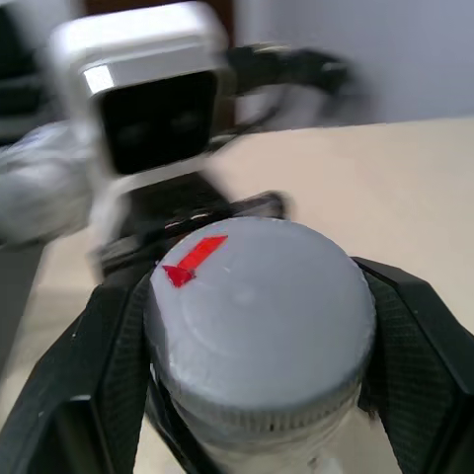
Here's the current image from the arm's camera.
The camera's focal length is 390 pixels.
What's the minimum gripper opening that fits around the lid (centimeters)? 4.3
